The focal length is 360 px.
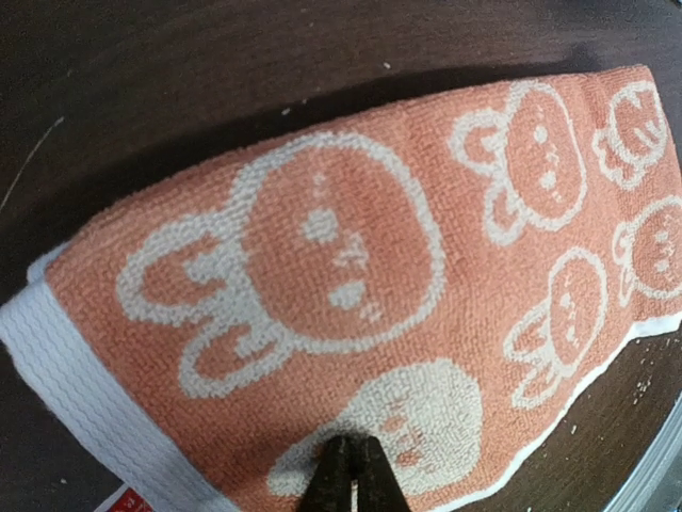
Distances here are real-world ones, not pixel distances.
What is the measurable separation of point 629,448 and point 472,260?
0.26 metres

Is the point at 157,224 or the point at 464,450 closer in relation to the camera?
the point at 157,224

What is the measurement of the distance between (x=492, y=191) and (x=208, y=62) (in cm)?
8.2

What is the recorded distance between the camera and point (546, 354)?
10.9 centimetres

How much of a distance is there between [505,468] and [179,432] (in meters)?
0.11

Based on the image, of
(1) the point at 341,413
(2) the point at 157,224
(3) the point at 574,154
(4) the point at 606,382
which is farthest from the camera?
(4) the point at 606,382

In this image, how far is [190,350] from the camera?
0.07 m

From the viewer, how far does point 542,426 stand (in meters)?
0.11

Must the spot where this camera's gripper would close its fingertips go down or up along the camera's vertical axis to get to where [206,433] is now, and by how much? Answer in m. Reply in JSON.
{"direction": "up", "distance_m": 0.016}

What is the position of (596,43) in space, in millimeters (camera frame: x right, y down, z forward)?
(131, -119, 135)

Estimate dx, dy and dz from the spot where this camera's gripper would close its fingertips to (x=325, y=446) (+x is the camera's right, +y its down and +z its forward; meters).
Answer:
(-0.007, -0.008, -0.011)

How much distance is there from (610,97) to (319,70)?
12.0cm

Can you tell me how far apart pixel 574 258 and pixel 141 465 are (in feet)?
0.48

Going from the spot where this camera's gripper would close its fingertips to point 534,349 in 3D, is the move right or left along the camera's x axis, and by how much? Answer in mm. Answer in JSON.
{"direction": "right", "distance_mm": 60}

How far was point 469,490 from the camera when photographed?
4.00 inches

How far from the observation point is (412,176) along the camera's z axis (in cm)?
8.0

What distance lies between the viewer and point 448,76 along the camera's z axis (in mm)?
100

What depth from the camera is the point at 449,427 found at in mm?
95

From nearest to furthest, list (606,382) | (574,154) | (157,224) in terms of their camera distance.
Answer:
(157,224), (574,154), (606,382)

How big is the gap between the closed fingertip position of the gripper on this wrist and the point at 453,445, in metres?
0.03

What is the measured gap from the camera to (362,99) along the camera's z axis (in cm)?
9.1

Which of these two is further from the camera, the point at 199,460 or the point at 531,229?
the point at 531,229

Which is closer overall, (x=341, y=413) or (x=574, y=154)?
(x=341, y=413)

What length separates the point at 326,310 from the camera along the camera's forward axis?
0.250 feet

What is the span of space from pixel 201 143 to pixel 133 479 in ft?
0.27

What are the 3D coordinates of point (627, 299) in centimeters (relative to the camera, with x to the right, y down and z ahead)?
(12.8, 1.5, 13.2)

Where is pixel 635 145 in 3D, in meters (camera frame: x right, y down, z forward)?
(0.122, -0.052, 0.114)
